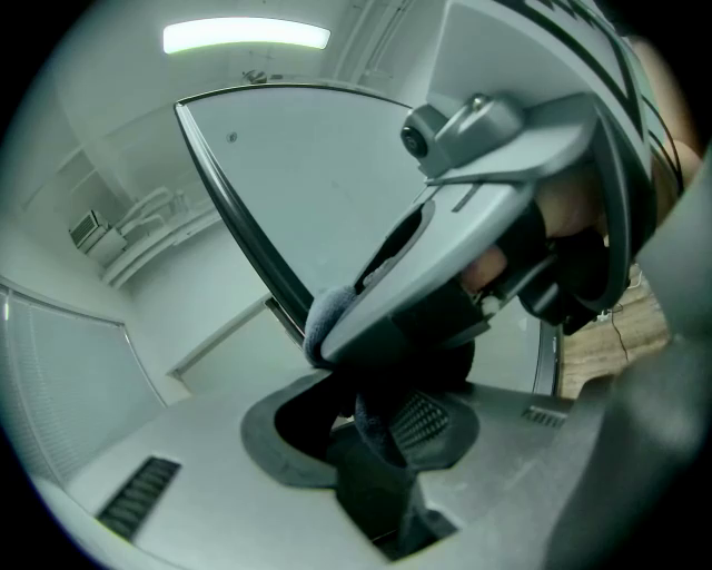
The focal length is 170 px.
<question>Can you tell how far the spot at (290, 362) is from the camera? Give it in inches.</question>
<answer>The depth is 66.5 in.</answer>
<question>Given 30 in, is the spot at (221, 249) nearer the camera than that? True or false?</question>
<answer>false</answer>
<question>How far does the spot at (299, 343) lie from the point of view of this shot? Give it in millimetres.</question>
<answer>About 1783 mm.</answer>
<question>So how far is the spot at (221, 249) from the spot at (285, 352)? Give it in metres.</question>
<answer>~1.332 m</answer>
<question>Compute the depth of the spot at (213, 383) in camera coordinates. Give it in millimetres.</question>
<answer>Approximately 1237 mm.</answer>
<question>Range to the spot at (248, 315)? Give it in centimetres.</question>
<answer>About 159.9 cm from the camera.</answer>
